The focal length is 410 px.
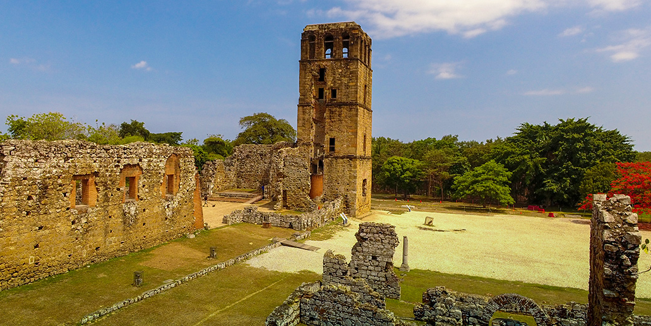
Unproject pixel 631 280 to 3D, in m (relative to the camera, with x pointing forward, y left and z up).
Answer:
(5.84, -4.28, -1.64)

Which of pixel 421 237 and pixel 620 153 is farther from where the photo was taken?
pixel 620 153

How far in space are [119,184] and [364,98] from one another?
18.7 metres

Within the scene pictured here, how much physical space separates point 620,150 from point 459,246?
982 inches

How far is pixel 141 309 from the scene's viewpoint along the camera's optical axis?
9682 millimetres

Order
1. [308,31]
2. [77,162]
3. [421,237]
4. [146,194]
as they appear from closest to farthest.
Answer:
1. [77,162]
2. [146,194]
3. [421,237]
4. [308,31]

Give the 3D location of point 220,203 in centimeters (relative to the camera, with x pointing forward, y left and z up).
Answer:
(3017, 787, -305)

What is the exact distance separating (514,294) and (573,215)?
27204 millimetres

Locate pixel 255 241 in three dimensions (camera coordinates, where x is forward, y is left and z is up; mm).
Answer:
(17821, 3106, -3441)

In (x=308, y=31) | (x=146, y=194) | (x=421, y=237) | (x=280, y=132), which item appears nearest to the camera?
(x=146, y=194)

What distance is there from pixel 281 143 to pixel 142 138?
17718mm

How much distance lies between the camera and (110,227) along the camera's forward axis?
1370cm

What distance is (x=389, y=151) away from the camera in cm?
5172

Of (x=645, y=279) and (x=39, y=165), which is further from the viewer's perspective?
(x=645, y=279)

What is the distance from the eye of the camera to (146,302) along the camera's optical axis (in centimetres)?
1019

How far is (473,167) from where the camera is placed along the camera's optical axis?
42672 millimetres

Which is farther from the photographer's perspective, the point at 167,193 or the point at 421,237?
the point at 421,237

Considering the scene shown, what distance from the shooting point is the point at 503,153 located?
1568 inches

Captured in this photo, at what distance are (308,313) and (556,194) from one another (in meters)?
32.1

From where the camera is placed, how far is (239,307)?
10051mm

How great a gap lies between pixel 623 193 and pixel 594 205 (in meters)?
23.1

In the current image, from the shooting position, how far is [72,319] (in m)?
8.92

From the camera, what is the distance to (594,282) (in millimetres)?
6831
